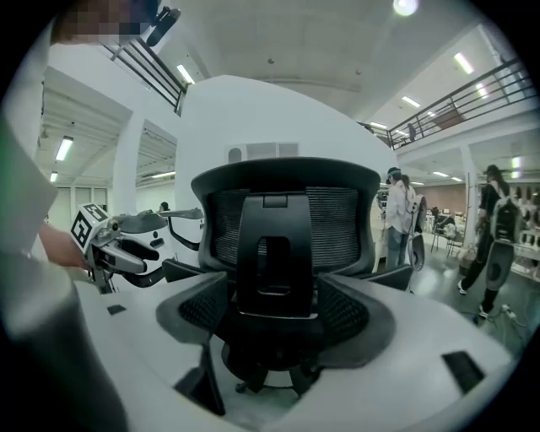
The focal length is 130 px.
[request] 80 cm — is the spot at column 272, row 121 closer than that to the camera? Return a boolean.
[reply] False
[request] Guess how far the spot at column 196, row 261 is from the lens. Answer in cm. Leave out the unit.
[reply] 131
[request] Say which is more distant from the camera: the spot at column 164, row 258 or the spot at column 175, row 137.
[reply] spot at column 175, row 137
[request] camera to the spot at column 283, row 106 distance pls
Answer in cm. Leave out the unit.
[reply] 159
[request] The spot at column 194, row 223: less than 79 cm from camera? Return a boolean.
[reply] False
